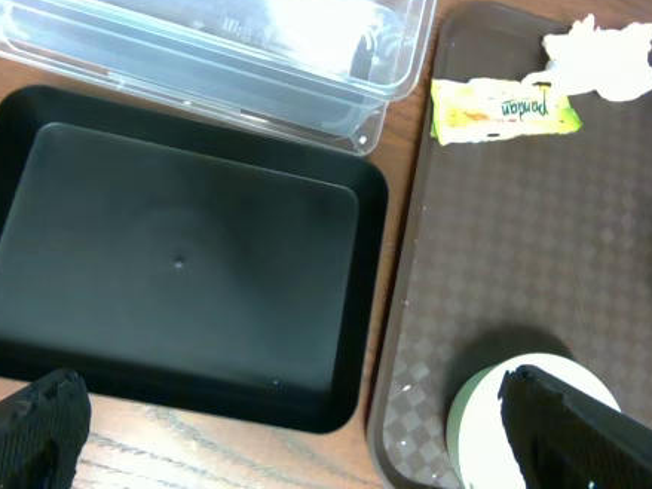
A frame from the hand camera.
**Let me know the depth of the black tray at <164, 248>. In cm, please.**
34.5 cm

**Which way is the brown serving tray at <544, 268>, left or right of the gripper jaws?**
right

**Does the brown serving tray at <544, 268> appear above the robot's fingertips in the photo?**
yes

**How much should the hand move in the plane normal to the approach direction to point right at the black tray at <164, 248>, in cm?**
9.2 cm left, then 9.7 cm down

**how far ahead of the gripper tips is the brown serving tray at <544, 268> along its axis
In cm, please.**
25.8 cm

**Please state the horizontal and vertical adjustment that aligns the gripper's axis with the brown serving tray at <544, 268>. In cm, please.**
20.1 cm right, then 12.9 cm down

